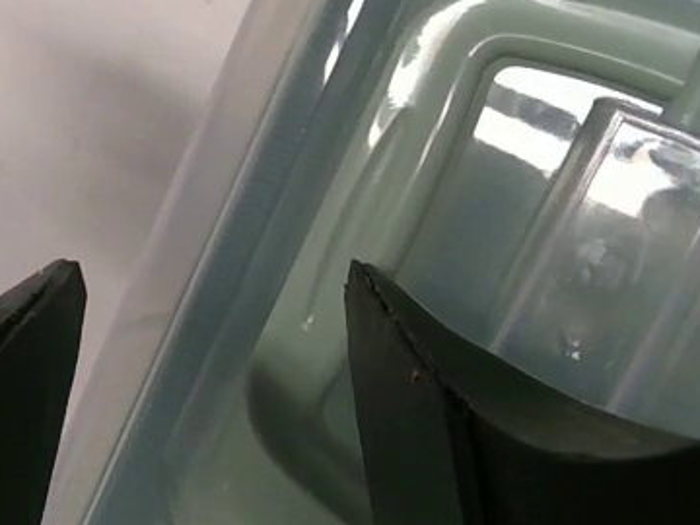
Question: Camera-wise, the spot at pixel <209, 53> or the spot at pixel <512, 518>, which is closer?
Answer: The spot at pixel <512, 518>.

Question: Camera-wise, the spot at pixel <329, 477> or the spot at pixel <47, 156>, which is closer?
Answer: The spot at pixel <329, 477>.

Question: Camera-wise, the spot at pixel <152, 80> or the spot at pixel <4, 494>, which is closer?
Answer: The spot at pixel <4, 494>.

